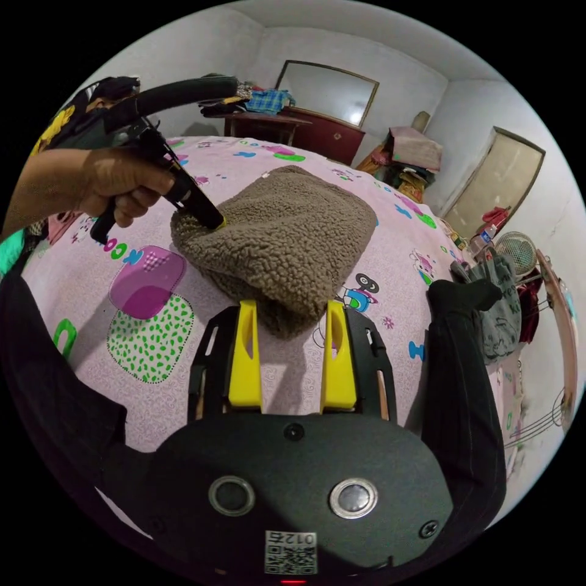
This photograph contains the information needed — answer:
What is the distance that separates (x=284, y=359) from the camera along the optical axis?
0.203 metres

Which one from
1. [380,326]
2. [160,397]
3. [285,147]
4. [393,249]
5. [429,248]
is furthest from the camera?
[285,147]

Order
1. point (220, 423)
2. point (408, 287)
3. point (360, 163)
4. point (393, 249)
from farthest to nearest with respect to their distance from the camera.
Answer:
point (360, 163) → point (393, 249) → point (408, 287) → point (220, 423)

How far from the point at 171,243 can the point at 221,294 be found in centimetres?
15.1

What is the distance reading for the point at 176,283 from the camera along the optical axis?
0.717ft

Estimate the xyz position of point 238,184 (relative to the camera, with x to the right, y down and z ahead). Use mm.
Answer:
(-149, -309, 388)

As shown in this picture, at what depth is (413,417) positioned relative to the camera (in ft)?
0.637

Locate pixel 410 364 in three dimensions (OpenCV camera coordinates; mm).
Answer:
(200, 111, 241)

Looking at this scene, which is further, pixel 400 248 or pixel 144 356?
pixel 400 248

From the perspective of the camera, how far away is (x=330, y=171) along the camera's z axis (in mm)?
589

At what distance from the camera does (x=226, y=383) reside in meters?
0.065

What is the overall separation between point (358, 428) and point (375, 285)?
299 mm

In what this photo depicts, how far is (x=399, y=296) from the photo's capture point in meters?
0.309

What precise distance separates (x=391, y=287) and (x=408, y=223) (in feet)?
1.307

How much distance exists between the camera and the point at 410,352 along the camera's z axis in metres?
0.252

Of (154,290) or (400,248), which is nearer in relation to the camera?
(154,290)

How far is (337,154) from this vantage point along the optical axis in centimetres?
221.5

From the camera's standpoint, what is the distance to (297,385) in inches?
7.53

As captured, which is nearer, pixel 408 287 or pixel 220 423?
pixel 220 423

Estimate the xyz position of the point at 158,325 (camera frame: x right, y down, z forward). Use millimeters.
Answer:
(-180, 35, 185)

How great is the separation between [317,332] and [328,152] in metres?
3.226

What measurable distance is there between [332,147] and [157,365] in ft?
10.907

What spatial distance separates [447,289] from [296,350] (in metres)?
0.362
